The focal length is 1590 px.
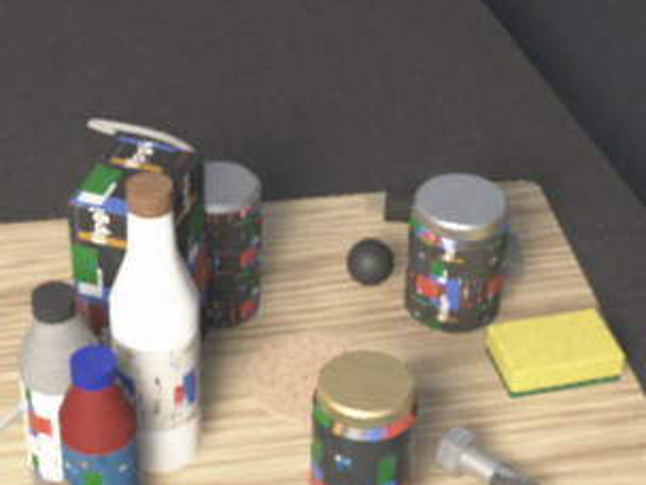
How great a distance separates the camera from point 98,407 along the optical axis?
3.342 ft

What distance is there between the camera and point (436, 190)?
1.241 metres

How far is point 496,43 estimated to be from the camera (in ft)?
5.384

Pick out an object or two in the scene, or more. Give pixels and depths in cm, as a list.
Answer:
- jar (362, 445): 103.1 cm
- bolt (485, 469): 112.2 cm
- charger (394, 205): 137.0 cm

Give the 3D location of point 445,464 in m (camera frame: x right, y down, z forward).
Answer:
(0.087, 0.158, 1.132)

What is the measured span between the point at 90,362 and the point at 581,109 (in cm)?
91.9

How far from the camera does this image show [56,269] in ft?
4.339

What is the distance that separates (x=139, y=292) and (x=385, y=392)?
17.5cm

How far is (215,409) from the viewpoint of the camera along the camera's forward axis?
119.5 cm

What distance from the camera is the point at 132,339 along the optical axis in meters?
1.069

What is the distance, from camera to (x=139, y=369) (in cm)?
108.3

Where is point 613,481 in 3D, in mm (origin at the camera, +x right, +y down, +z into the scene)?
(209, 172, 1147)

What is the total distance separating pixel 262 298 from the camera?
1299 mm
